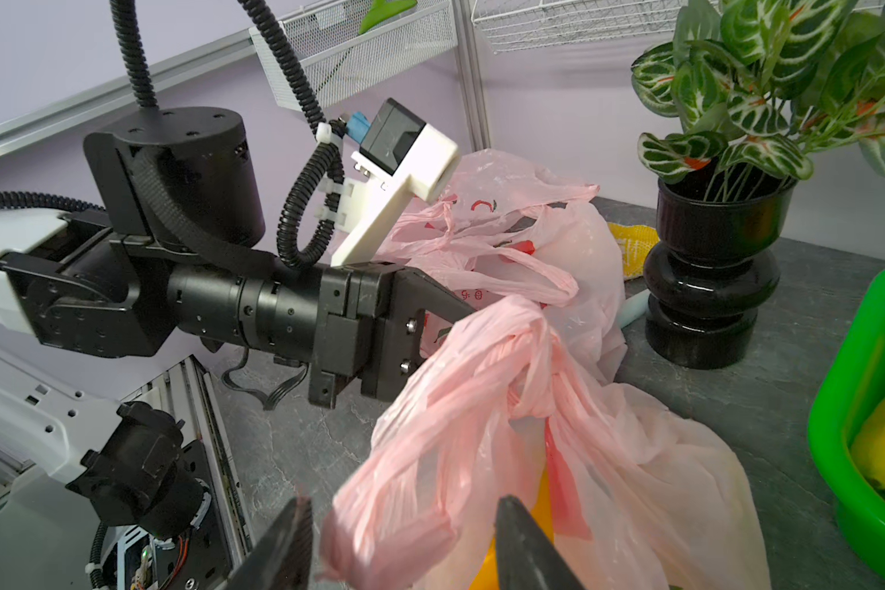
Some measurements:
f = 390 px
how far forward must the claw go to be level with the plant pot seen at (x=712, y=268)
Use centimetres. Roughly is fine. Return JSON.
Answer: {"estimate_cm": 26}
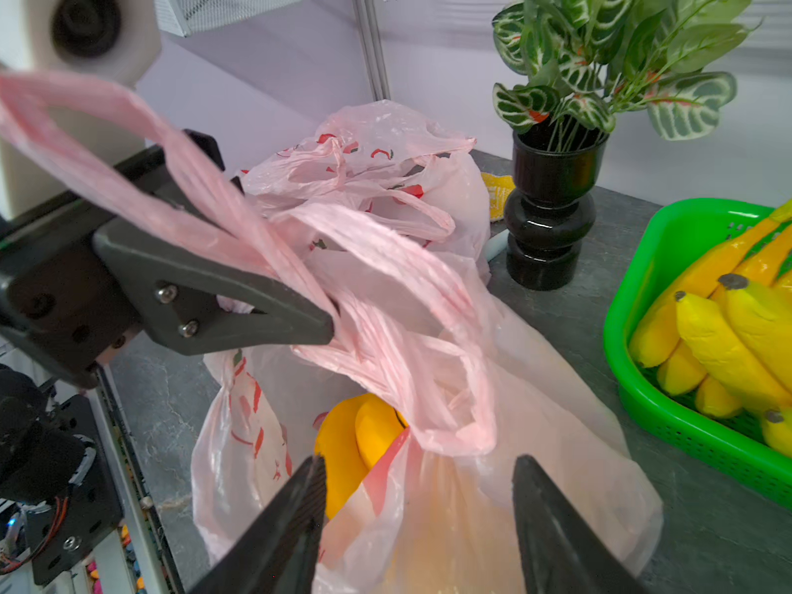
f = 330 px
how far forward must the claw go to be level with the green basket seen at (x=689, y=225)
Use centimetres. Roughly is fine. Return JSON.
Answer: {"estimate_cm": 30}
